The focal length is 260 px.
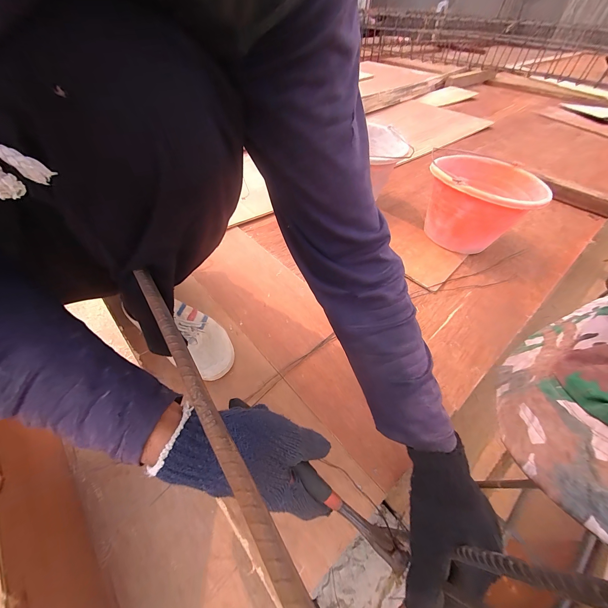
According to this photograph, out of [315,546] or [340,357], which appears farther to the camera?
[340,357]

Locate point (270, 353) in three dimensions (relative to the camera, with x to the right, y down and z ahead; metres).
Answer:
(-0.059, 0.087, 0.467)

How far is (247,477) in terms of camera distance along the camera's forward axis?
142 mm

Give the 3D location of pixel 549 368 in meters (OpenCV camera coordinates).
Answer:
(0.211, 0.055, 0.228)

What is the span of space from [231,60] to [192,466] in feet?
0.911

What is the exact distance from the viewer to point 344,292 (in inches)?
10.19

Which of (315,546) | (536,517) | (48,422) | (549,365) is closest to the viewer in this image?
(48,422)

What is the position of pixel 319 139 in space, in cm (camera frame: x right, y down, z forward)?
(1.1, -12.1, 19.5)

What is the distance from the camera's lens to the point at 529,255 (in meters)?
0.682

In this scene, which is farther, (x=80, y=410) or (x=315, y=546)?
(x=315, y=546)

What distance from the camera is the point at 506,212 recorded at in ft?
1.899

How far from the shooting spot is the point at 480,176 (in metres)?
0.767

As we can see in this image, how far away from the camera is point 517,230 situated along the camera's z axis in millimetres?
767

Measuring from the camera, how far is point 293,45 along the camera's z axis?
165 millimetres

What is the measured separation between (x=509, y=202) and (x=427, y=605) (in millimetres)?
627

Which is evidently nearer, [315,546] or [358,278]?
[358,278]

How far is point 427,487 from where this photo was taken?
256mm

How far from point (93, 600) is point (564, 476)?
1.968 ft

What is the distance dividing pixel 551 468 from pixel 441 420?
0.314ft

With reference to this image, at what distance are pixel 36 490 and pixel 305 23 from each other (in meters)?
0.674

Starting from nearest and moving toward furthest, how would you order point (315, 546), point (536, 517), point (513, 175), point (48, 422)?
point (48, 422) → point (315, 546) → point (536, 517) → point (513, 175)

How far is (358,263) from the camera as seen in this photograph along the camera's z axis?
25.0 cm

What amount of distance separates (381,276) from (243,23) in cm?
20.6
